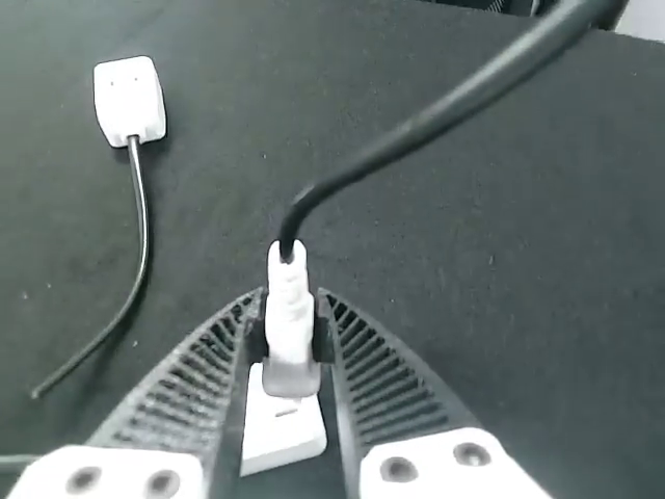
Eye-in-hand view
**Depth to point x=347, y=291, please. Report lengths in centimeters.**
Approximately 18.1 cm.

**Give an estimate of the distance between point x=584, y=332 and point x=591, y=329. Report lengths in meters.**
Close to 0.003 m.

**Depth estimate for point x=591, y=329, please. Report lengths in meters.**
Looks like 0.169 m.

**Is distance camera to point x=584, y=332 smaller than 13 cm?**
no

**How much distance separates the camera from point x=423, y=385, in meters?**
Approximately 0.093 m.

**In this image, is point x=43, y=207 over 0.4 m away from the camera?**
no

